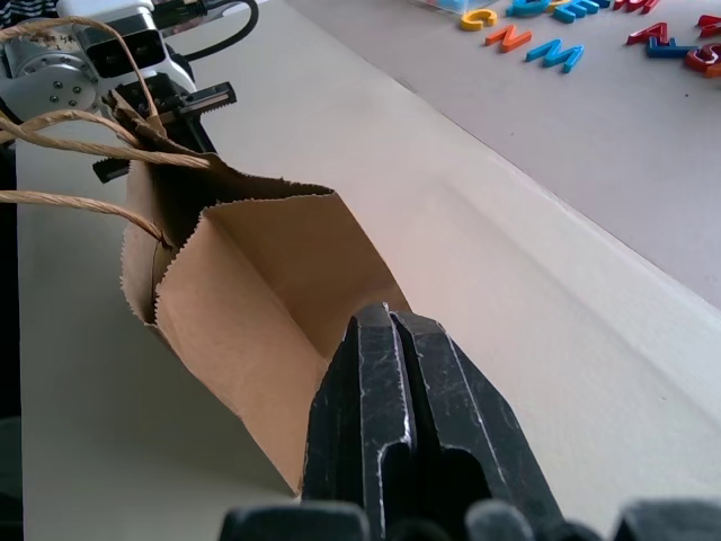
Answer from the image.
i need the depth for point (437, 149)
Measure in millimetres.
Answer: It's 362 millimetres away.
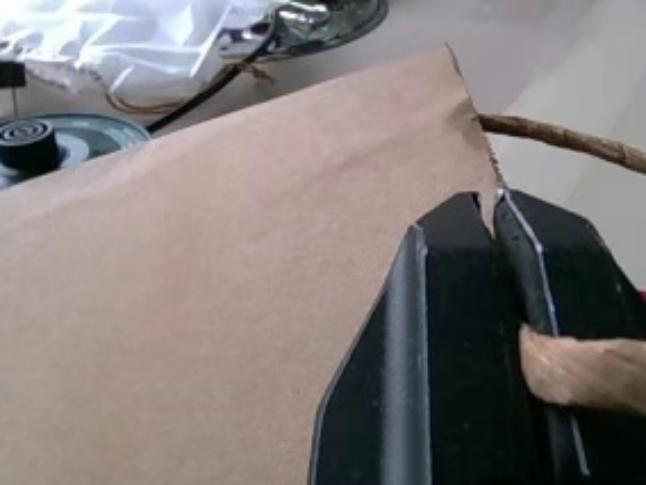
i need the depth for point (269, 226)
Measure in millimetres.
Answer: It's 144 millimetres away.
